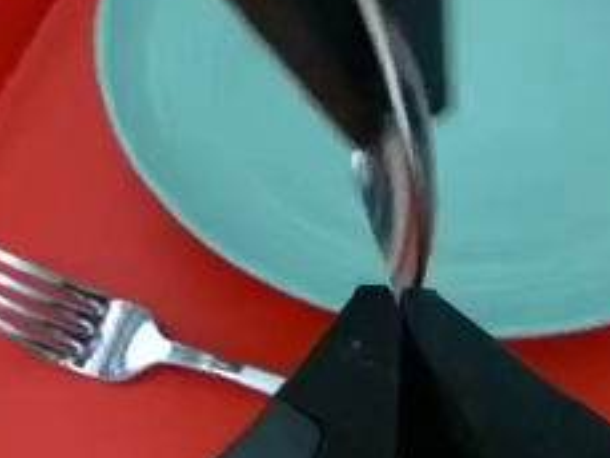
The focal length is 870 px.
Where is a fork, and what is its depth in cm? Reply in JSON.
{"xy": [91, 331], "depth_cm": 27.3}
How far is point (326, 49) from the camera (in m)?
0.12
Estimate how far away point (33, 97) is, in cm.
32.7
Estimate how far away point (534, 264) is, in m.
0.27
